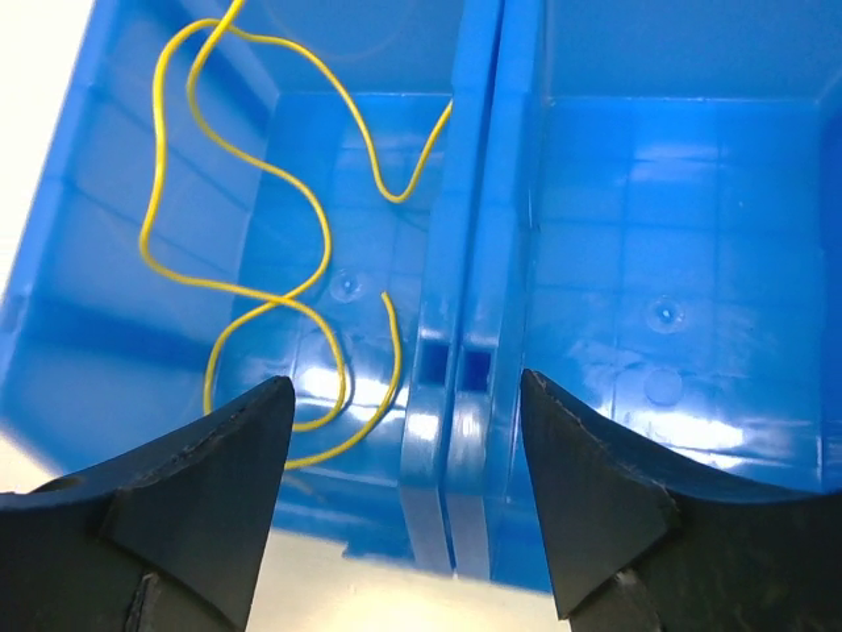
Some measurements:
jaw tips to the blue plastic bin seen at 107,348 forward along the approach axis:
4cm
the blue plastic bin seen at 107,348 left or right of hand:
Left
